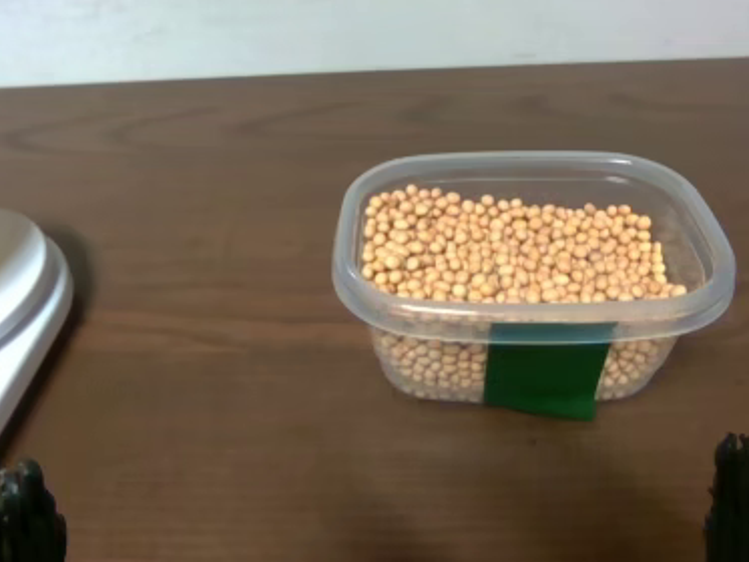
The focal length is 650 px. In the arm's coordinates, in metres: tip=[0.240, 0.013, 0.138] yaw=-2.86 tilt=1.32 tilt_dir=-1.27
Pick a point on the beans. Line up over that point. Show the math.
Beans: at (515, 247)
Spot straight below the gripper: below the picture
Error right in the picture ≈ 0.060 m
Error up in the picture ≈ 0.193 m
Picture right, in the arm's axes = (cos(yaw), sin(yaw)) = (cos(-2.86), sin(-2.86)) = (-0.961, -0.278)
Picture up, in the arm's axes = (-sin(yaw), cos(yaw)) = (0.278, -0.961)
Move = error right * picture right + error up * picture up = 0.060 * (-0.961, -0.278) + 0.193 * (0.278, -0.961) = (-0.004, -0.202) m
New position = tip + move = (0.240, 0.013) + (-0.004, -0.202) = (0.236, -0.189) m
Distance to move = sqrt((-0.004)^2 + (-0.202)^2) = 0.202 m
Already lined up (within 0.02 m)? 0.202 >= 0.02, so no
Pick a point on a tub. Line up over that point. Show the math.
Tub: at (424, 356)
Spot straight below the gripper: below the picture
Error right in the picture ≈ 0.015 m
Error up in the picture ≈ 0.143 m
Picture right, in the arm's axes = (cos(yaw), sin(yaw)) = (cos(-2.86), sin(-2.86)) = (-0.961, -0.278)
Picture up, in the arm's axes = (-sin(yaw), cos(yaw)) = (0.278, -0.961)
Move = error right * picture right + error up * picture up = 0.015 * (-0.961, -0.278) + 0.143 * (0.278, -0.961) = (0.025, -0.142) m
New position = tip + move = (0.240, 0.013) + (0.025, -0.142) = (0.265, -0.129) m
Distance to move = sqrt(0.025^2 + (-0.142)^2) = 0.144 m
Already lined up (within 0.02 m)? 0.144 >= 0.02, so no
